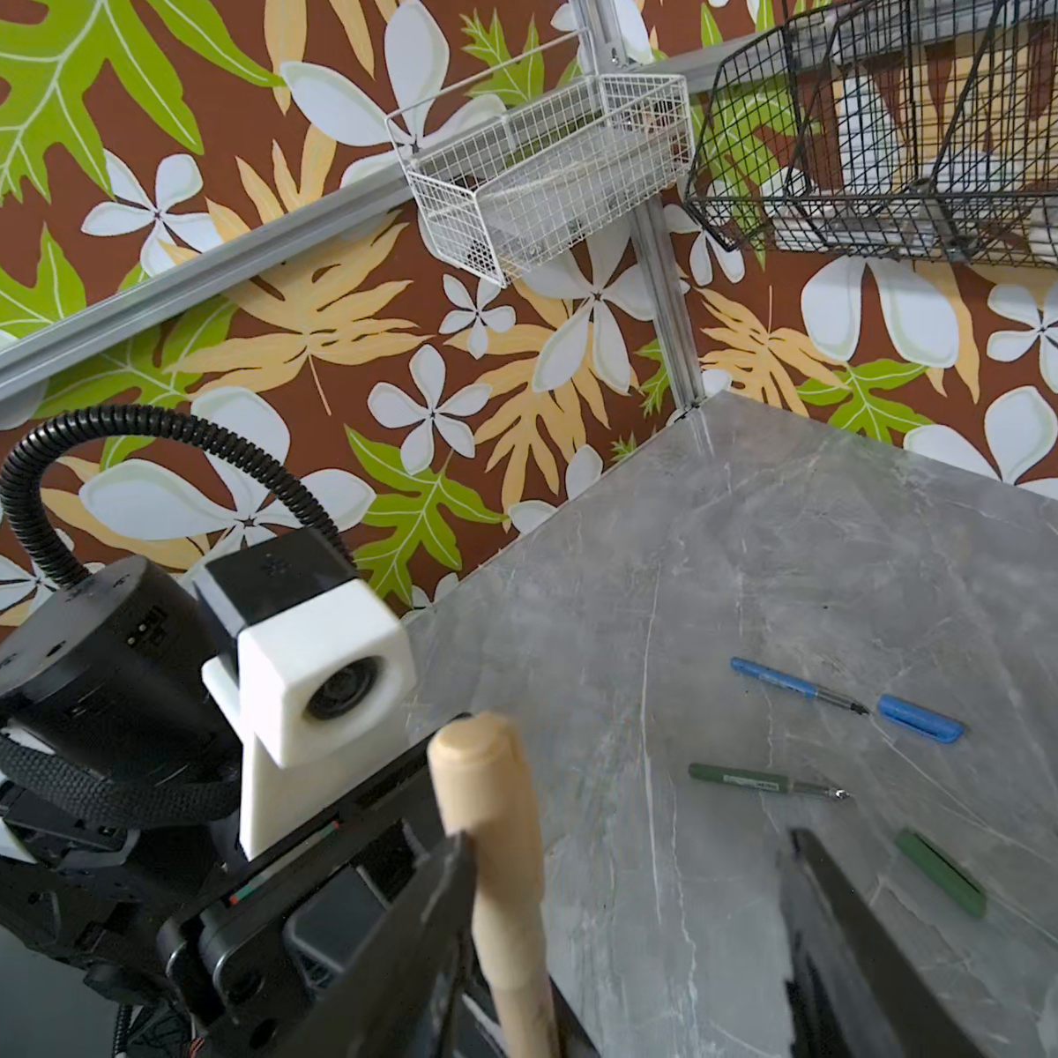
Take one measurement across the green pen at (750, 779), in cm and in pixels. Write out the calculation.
Physical size ~ 12.1 cm
Endpoints: (688, 771), (849, 794)
Size in the image = sqrt((849 - 688)**2 + (794 - 771)**2) = 163 px
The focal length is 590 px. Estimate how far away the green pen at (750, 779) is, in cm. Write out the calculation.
Distance from the camera = focal length * physical size / size in the image = 590 * 12.1 / 163 = 43.8 cm
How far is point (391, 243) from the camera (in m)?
0.64
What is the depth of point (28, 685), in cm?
17.7
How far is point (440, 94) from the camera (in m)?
0.62
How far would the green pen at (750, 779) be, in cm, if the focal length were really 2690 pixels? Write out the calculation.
Distance from the camera = focal length * physical size / size in the image = 2690 * 12.1 / 163 = 199.7 cm
